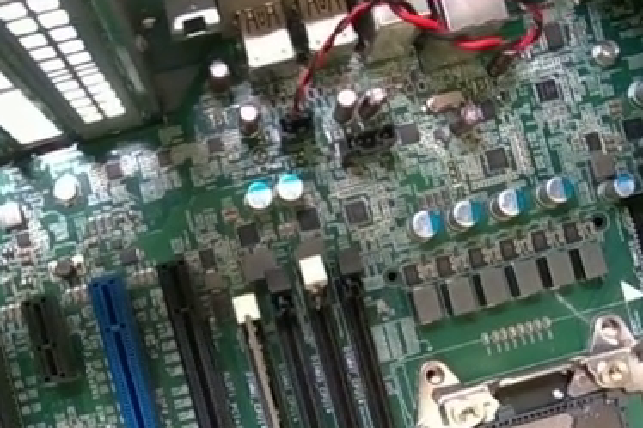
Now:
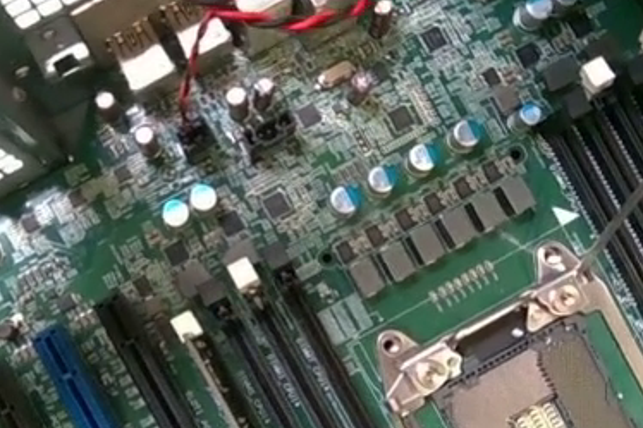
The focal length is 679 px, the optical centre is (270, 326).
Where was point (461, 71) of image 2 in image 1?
[566, 128]
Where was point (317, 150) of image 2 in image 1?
[408, 169]
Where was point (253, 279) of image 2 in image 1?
[321, 278]
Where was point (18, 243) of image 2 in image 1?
[96, 186]
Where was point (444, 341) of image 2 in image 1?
[486, 384]
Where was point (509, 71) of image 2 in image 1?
[612, 140]
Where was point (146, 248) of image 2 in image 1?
[220, 223]
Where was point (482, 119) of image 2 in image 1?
[574, 180]
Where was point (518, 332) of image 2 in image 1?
[559, 394]
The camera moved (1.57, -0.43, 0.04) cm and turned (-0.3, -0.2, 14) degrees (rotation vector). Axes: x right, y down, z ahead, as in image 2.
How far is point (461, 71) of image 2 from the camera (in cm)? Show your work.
In image 1: (566, 128)
Lens distortion: small
Corrected for the turn = (566, 128) rotated by (0.3, 0.2, -14) degrees = (512, 58)
Shift in x = 512 - 461 = 51 px
Pixels from centre = 512 - 270 = 242 px
Depth = (focal length · move right - pixels from centre · move ahead) / shift = (679 · 1.57 - 242 · 0.04) / 51 = (1066.03 - 9.68) / 51 = 1056.35 / 51 = 20.7 cm
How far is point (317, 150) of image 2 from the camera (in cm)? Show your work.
In image 1: (408, 169)
Lens distortion: small
Corrected for the turn = (408, 169) rotated by (0.3, 0.2, -14) degrees = (368, 136)
Shift in x = 368 - 317 = 51 px
Pixels from centre = 368 - 270 = 98 px
Depth = (focal length · move right - pixels from centre · move ahead) / shift = (679 · 1.57 - 98 · 0.04) / 51 = (1066.03 - 3.92) / 51 = 1062.11 / 51 = 20.8 cm
